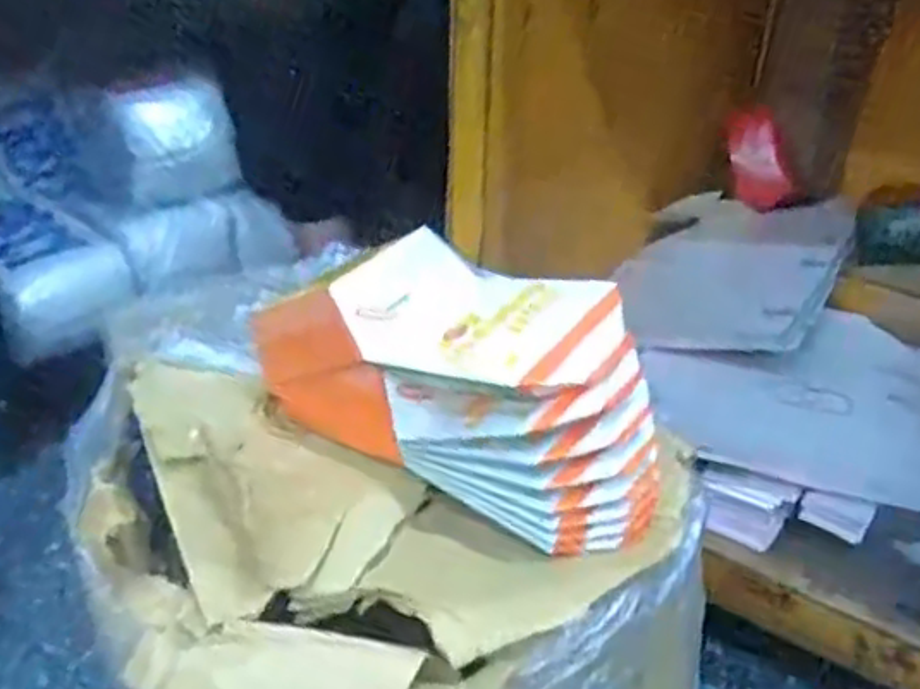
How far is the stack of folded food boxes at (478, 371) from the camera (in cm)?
58.9
